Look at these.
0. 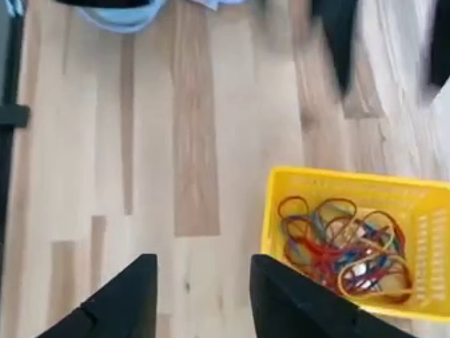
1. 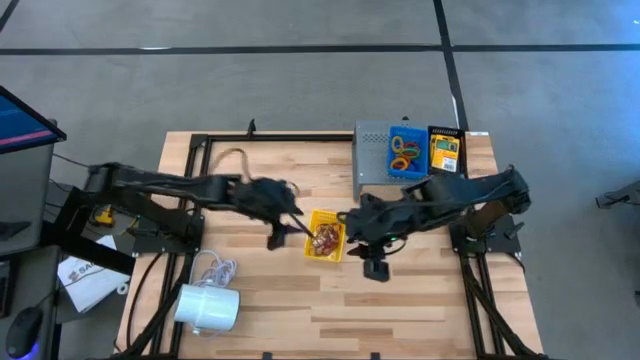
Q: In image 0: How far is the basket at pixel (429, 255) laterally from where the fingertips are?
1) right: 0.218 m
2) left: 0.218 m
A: 1)
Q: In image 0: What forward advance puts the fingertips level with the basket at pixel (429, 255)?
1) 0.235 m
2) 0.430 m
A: 1)
